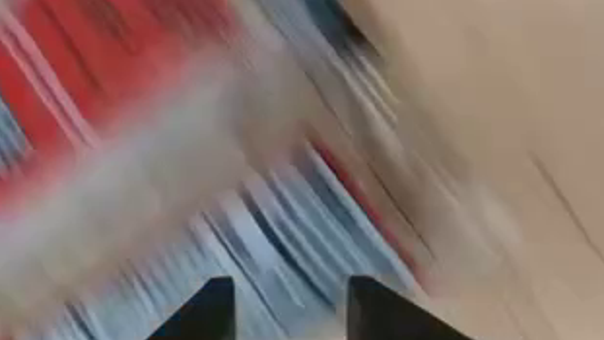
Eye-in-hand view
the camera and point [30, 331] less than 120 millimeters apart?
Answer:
No
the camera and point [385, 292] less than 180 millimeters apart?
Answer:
Yes
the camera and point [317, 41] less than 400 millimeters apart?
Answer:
Yes
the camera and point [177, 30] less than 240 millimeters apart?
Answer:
Yes
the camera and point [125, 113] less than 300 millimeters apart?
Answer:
Yes
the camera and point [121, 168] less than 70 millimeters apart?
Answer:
No
